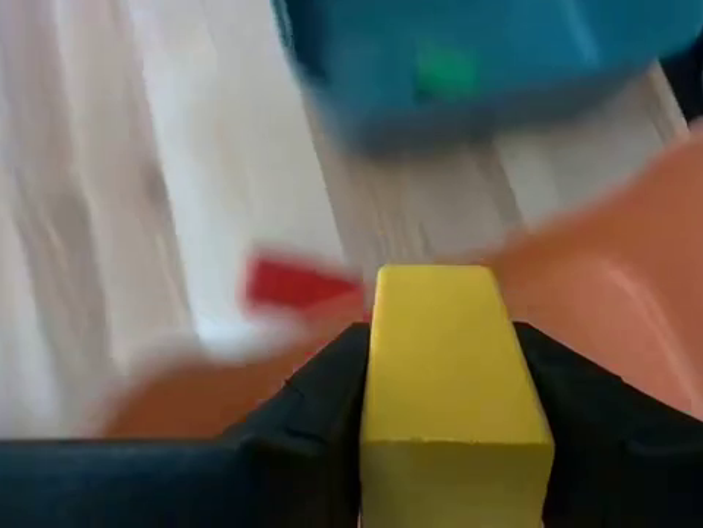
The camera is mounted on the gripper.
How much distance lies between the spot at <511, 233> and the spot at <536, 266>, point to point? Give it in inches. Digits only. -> 1
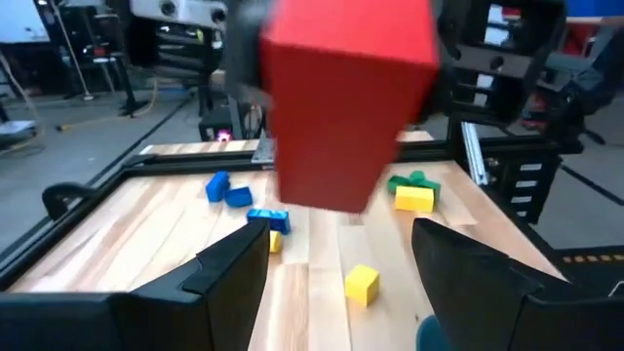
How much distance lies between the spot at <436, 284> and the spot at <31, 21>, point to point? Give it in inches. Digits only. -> 219
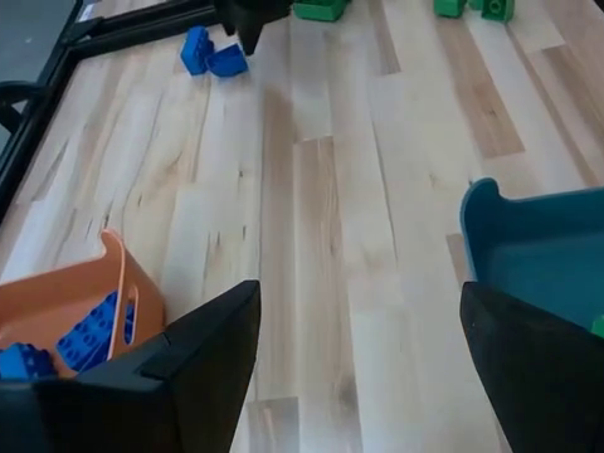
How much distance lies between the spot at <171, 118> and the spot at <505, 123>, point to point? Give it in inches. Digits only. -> 16
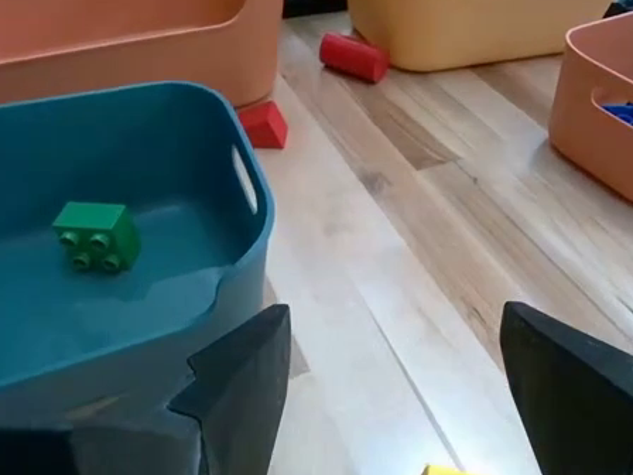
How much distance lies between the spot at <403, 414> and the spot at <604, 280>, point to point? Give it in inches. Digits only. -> 6
